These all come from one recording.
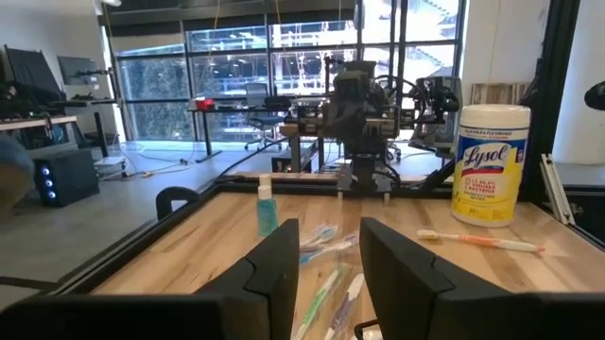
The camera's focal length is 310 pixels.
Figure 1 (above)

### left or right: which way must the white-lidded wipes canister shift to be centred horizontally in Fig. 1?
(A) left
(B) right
A

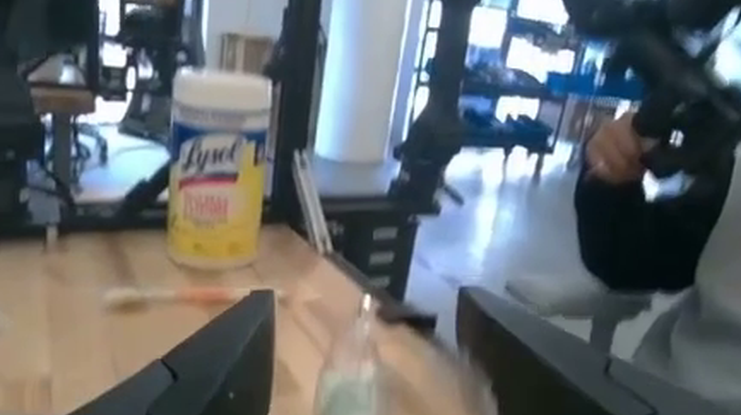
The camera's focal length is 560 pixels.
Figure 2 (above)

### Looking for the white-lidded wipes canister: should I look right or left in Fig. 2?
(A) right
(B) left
B

